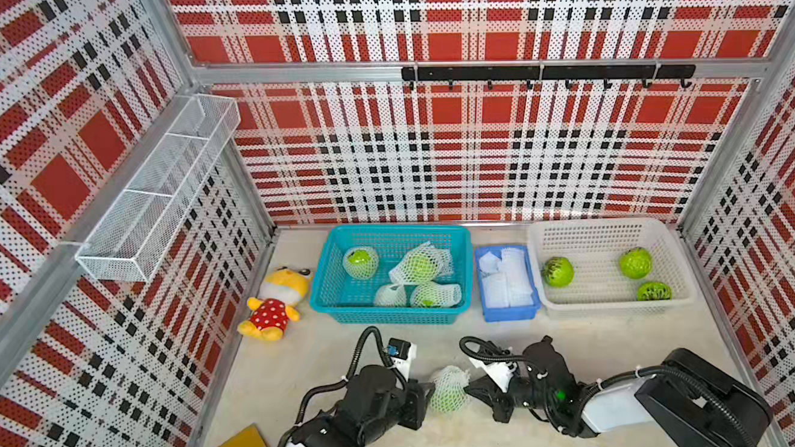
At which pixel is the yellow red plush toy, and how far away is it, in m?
(286, 288), 1.034 m
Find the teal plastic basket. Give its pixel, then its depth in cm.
(398, 274), 99.7 cm
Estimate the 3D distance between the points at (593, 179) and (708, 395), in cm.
75.4
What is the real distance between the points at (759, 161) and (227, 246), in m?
1.25
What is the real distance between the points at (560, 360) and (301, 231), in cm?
86.0
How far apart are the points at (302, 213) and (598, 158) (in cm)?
81.9
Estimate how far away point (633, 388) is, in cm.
57.1
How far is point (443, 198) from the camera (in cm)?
123.6
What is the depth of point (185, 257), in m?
0.92
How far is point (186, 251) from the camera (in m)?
0.92
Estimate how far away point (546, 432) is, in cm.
87.4
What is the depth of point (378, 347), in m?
0.71
